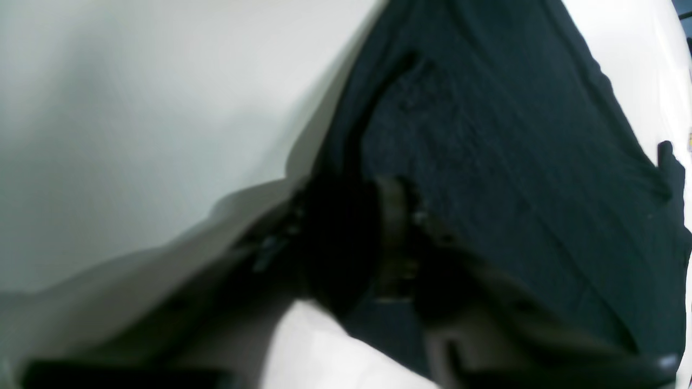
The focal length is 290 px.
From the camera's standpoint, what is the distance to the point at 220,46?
11.0 centimetres

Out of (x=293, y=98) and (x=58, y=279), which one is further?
(x=293, y=98)

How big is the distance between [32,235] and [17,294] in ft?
0.05

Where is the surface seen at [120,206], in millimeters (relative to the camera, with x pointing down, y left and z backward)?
(3, 72, -91)

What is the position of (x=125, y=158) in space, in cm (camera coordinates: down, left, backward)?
(-1.3, 7.2, -9.3)

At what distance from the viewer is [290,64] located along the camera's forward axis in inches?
4.84

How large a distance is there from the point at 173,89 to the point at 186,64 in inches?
0.43

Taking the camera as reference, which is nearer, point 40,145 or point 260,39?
point 40,145

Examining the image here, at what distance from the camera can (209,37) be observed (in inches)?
4.27

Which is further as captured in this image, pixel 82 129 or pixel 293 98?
pixel 293 98

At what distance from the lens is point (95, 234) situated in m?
0.09

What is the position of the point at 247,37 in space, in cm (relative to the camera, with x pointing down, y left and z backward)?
(-6.3, 4.1, -11.5)

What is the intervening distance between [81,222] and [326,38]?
116mm

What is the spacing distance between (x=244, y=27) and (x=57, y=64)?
0.06 metres

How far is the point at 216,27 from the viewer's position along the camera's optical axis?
11.0 centimetres

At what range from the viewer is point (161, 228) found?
9.5cm

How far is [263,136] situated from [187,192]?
0.111ft

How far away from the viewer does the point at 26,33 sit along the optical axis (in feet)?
0.28

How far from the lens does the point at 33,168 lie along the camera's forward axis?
0.08 meters

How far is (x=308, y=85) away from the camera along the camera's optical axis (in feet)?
0.41

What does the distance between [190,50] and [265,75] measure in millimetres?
27
